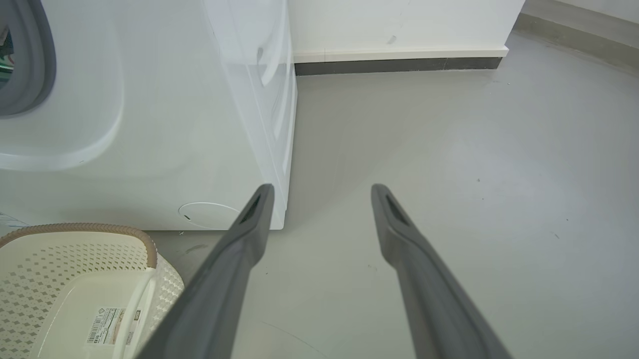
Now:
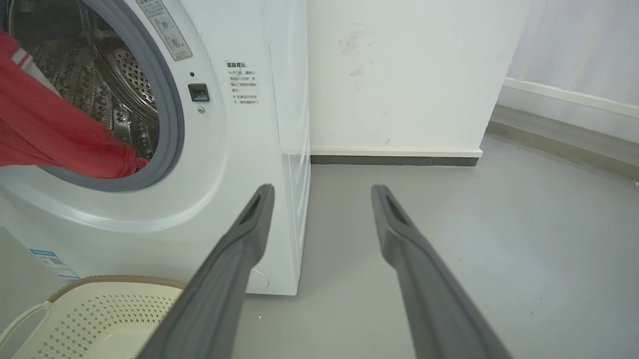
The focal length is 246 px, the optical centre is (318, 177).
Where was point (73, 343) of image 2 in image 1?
[31, 300]
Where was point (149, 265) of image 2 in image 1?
[97, 208]
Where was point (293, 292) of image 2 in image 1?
[280, 226]
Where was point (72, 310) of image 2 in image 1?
[16, 267]
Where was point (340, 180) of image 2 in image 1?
[332, 93]
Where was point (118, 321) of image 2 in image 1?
[82, 270]
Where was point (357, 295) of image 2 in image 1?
[355, 225]
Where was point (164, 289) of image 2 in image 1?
[114, 237]
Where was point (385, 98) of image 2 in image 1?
out of view
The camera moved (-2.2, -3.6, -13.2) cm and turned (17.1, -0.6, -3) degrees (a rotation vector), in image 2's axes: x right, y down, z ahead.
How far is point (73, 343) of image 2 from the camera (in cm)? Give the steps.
In image 1: (31, 300)
Lens distortion: too large to triangulate
Depth ≈ 45.3 cm
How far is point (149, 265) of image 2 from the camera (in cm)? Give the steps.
In image 1: (97, 208)
Lens distortion: too large to triangulate
Depth ≈ 51.5 cm
